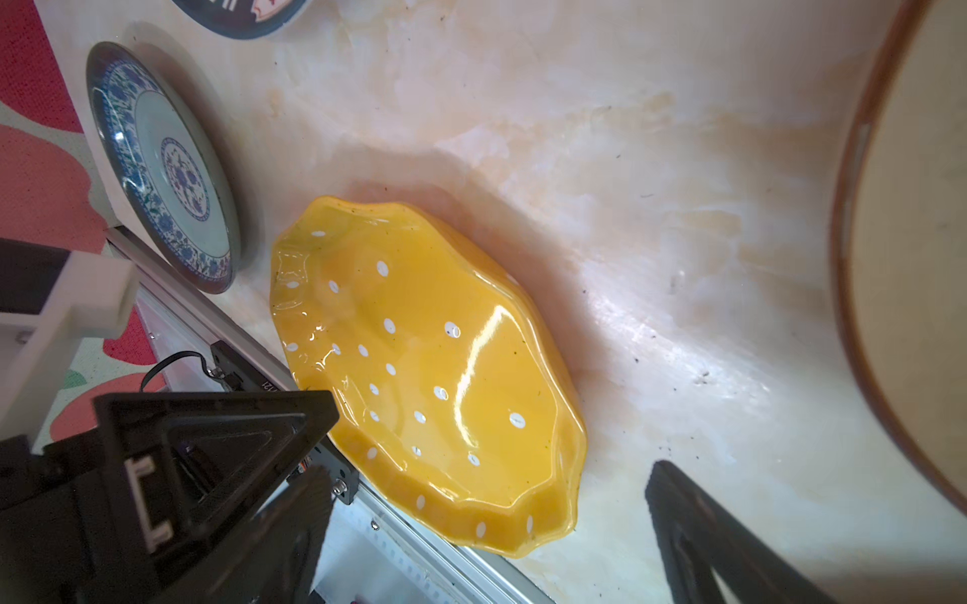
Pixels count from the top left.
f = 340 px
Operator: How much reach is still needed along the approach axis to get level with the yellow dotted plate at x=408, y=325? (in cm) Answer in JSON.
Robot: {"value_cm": 8.3}
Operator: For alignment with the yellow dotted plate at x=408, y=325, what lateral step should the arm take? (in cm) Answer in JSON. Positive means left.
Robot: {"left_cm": 3.8}
